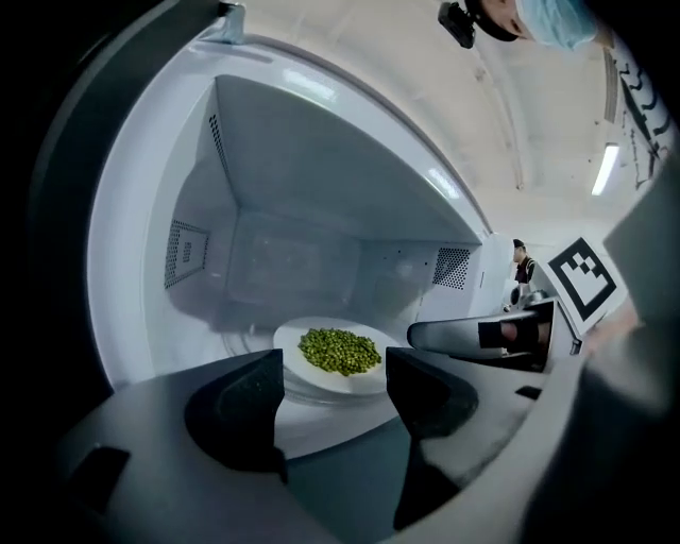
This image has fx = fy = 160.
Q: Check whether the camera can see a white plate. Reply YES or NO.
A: YES
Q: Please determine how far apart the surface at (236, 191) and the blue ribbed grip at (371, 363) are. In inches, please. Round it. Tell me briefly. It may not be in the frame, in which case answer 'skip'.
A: skip
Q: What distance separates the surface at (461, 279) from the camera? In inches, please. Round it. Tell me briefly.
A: 7 inches from the camera.
